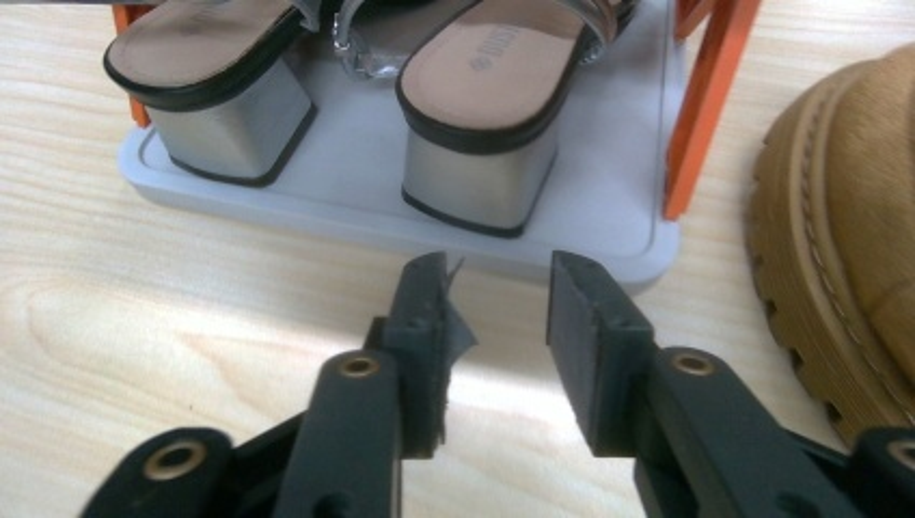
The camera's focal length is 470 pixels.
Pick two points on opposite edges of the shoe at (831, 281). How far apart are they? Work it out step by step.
Actual size ≈ 12.4 cm
Endpoints: (831, 76), (831, 421)
Size in pixels = 421 − 76 = 345 px
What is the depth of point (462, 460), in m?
0.15
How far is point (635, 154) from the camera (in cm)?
19.5
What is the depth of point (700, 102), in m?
0.16
